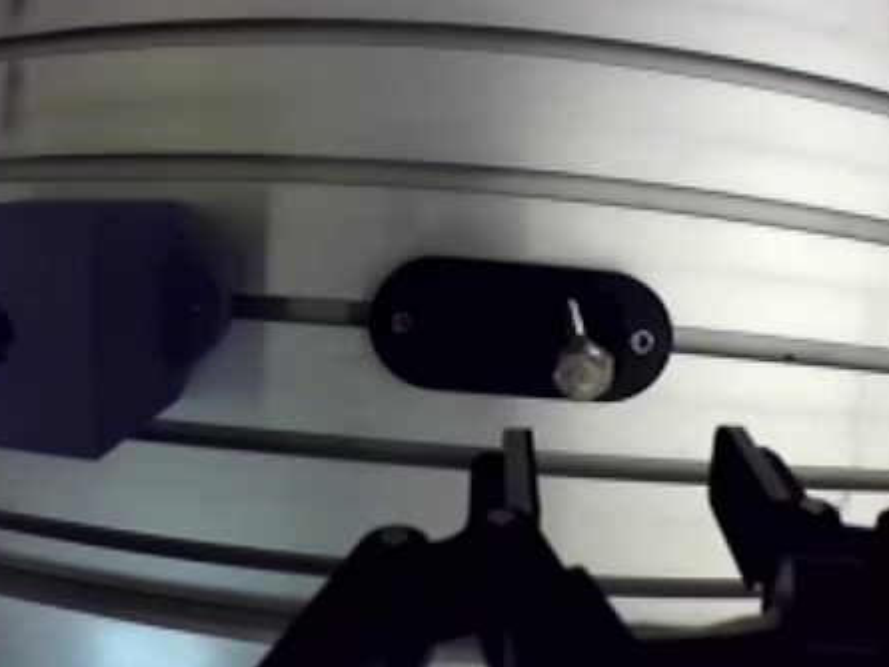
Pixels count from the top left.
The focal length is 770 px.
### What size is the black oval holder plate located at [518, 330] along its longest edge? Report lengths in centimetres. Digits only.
10.6

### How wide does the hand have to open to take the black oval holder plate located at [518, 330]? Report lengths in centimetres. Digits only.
4.5

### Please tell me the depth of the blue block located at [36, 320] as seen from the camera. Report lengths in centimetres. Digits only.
19.4

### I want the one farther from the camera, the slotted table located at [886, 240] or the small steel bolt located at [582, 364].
slotted table

